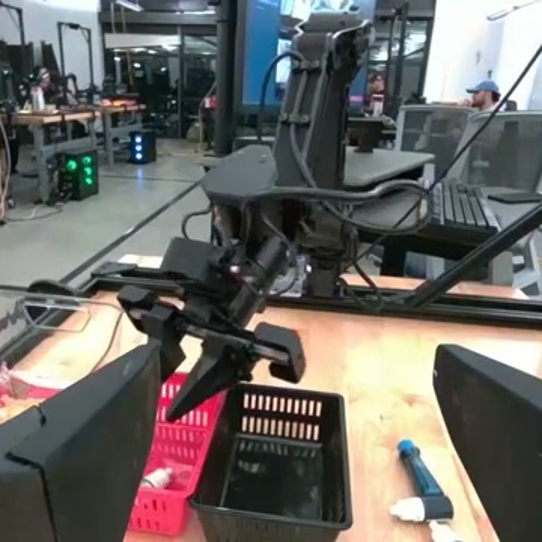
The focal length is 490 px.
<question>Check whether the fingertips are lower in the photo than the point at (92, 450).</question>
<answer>No.</answer>
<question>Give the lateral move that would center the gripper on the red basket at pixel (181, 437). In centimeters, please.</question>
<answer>Left 7.8 cm.</answer>
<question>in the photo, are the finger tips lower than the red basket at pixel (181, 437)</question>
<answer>No.</answer>
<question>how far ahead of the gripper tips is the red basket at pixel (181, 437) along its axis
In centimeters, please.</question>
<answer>28.9 cm.</answer>
